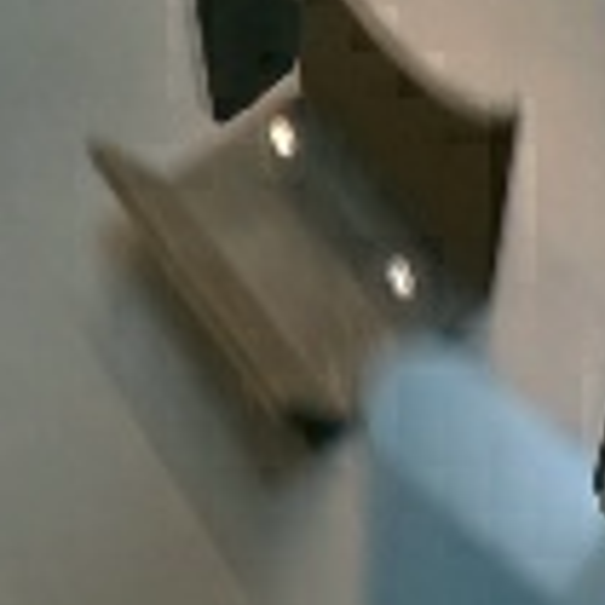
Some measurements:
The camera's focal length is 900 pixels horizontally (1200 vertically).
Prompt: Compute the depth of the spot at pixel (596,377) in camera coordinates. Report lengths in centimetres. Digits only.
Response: 33.7

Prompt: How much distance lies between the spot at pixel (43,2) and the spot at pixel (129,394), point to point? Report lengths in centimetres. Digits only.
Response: 18.8

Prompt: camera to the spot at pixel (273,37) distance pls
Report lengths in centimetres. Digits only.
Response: 15.8

